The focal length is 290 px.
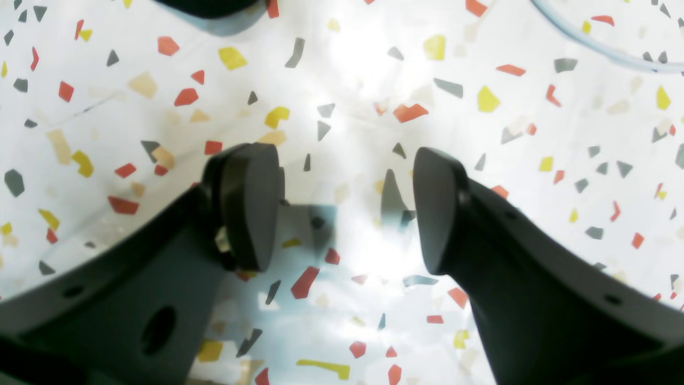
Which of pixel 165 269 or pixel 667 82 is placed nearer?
pixel 165 269

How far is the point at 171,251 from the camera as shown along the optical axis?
0.228 ft

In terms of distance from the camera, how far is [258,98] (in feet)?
0.465

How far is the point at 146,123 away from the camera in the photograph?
0.142 m

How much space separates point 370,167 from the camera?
150 millimetres

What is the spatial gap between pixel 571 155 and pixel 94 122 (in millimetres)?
241

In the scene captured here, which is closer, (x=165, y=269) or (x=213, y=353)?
(x=165, y=269)

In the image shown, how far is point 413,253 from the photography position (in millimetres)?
159

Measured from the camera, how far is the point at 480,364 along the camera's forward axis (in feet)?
0.556

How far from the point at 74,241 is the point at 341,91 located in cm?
15.7

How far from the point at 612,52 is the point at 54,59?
27.0cm

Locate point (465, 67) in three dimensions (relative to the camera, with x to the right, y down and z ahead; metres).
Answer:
(0.060, -0.061, 0.143)

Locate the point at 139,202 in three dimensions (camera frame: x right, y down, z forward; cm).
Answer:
(-10.3, 0.5, 14.8)

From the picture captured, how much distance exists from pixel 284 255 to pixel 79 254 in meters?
0.105

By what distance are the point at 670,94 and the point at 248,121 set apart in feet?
0.712

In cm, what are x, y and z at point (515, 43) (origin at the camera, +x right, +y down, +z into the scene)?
(8.4, -7.3, 14.1)

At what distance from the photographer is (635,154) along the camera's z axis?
0.153 metres

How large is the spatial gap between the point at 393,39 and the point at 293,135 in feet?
0.217

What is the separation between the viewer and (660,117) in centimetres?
15.1

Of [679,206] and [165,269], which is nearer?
[165,269]

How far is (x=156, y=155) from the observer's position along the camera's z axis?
14.4 centimetres
